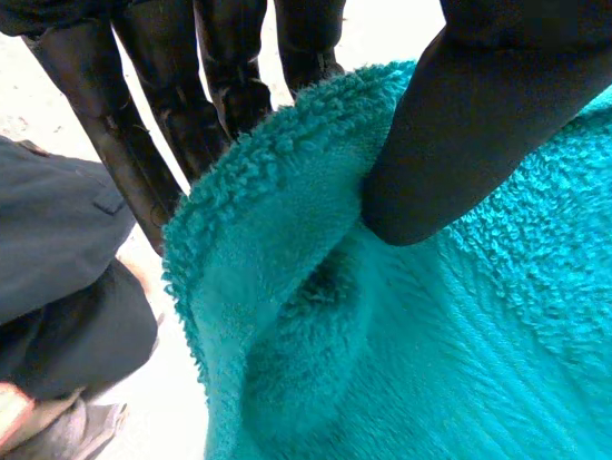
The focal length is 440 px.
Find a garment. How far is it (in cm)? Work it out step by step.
Pixel: (68, 328)
Edges: (46, 157), (46, 399)
Span in the image = 399 − 157 = 242 px
Actual span ≈ 13.5 cm
Depth = focal length × actual span ÷ span in the image = 440 × 13.5 ÷ 242 = 24.5 cm
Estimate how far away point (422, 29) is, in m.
0.63
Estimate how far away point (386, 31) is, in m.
0.61
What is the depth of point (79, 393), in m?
0.26
